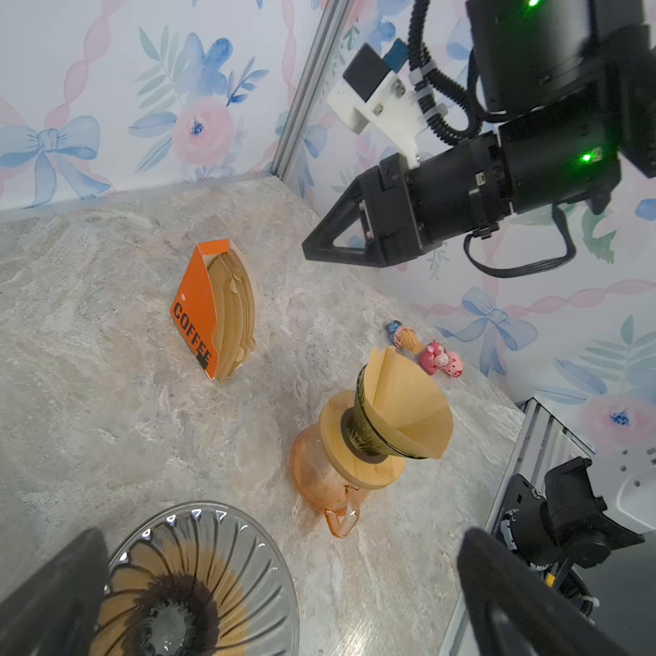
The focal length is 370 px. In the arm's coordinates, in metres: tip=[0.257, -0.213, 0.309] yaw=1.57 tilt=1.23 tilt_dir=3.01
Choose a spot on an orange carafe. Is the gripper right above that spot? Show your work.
Orange carafe: pixel (322, 472)
Going straight down, the gripper lands at: (172, 638)
Gap right in the picture ~ 0.140 m
Gap up in the picture ~ 0.144 m
Picture right, in the arm's axes = (cos(yaw), sin(yaw)) = (cos(1.57), sin(1.57)) = (0.001, 1.000)
Picture up, in the arm's axes = (-sin(yaw), cos(yaw)) = (-1.000, 0.001)
Move = gap right * picture right + gap up * picture up = 0.140 * (0.001, 1.000) + 0.144 * (-1.000, 0.001) = (-0.144, 0.140) m
New position = tip + move = (0.257, -0.213) + (-0.144, 0.140) = (0.113, -0.073) m
Distance to move = sqrt((-0.144)**2 + 0.140**2) = 0.201 m
Lined up (within 0.02 m)? 0.201 >= 0.02, so no
